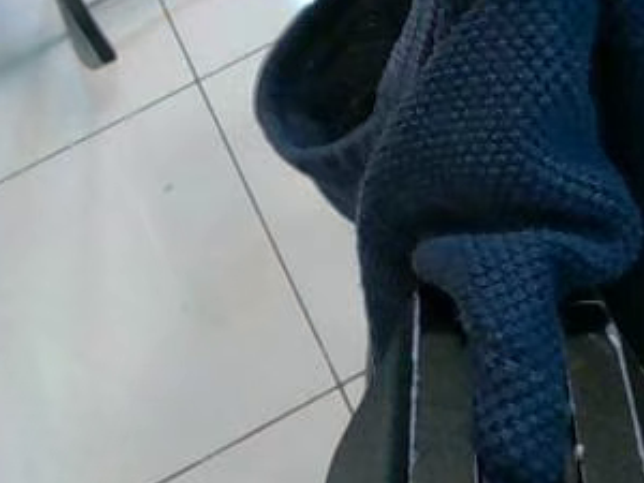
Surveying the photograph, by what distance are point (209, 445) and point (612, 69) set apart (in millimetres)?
964

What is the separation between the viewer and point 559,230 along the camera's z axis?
84 mm

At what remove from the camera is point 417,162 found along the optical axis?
0.304 feet

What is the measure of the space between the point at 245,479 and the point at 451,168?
935 mm

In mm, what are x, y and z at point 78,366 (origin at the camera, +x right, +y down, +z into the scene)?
(-287, 146, 1094)

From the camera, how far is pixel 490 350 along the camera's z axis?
0.246 feet

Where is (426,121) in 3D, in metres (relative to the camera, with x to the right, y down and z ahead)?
(0.011, -0.013, 0.091)

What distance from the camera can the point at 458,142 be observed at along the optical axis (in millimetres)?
87

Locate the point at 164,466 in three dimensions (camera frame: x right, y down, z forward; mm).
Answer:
(-171, 247, 1009)

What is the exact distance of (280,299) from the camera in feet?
3.541

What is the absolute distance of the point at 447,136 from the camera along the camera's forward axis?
0.089 meters

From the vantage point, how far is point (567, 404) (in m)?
0.073

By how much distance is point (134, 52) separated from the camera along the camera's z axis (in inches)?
52.73

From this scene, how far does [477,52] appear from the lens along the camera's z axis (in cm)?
8.6
